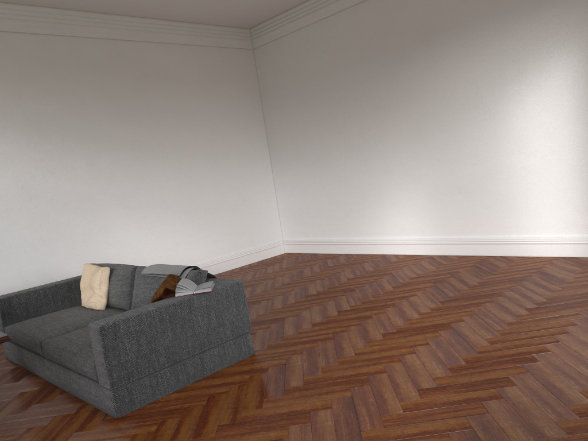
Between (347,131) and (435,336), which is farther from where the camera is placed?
(347,131)

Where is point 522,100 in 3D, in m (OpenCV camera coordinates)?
(2.66, -1.52, 5.93)

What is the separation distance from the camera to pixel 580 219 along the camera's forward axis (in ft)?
18.8

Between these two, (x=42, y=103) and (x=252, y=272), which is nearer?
(x=42, y=103)

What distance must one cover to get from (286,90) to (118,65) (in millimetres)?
2727

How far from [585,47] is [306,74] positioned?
406 cm

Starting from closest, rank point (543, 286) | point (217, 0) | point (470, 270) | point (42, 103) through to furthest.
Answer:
1. point (543, 286)
2. point (470, 270)
3. point (42, 103)
4. point (217, 0)

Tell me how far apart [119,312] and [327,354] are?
2179 mm

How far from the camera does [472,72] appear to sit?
6.28m

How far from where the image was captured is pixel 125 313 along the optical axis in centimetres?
358

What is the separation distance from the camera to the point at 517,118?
601cm

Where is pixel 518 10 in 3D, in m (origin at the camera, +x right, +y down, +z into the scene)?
(2.55, -2.51, 5.77)

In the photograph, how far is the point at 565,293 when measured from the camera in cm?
461

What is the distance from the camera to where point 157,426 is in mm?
3218

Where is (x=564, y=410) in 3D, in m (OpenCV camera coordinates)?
(1.43, 0.95, 2.70)

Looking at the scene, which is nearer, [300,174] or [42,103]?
[42,103]

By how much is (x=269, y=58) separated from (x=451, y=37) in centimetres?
338

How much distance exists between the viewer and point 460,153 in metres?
6.59

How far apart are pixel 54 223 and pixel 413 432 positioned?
5.49 meters

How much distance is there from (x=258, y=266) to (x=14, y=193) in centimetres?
371

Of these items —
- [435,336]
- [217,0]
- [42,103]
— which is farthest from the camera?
[217,0]

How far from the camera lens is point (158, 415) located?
11.1ft

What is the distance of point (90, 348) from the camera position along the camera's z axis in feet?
12.5
